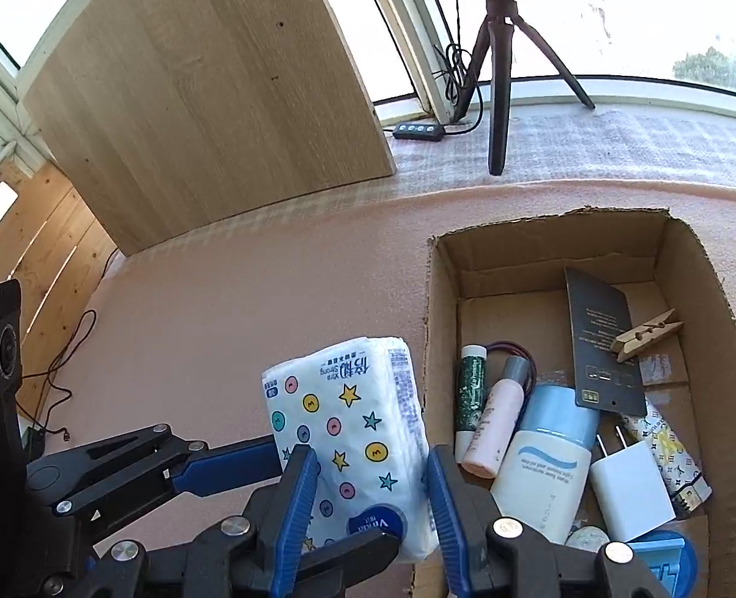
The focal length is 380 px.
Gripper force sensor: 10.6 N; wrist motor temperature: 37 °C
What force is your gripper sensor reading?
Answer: 10.6 N
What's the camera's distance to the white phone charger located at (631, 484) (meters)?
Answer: around 0.134 m
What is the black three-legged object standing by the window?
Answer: It is a tripod.
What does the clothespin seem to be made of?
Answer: The clothespin seems to be made of wood.
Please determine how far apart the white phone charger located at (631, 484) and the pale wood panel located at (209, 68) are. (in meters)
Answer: around 0.518 m
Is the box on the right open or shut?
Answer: The box is open at the top.
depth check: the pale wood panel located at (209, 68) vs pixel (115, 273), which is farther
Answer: pixel (115, 273)
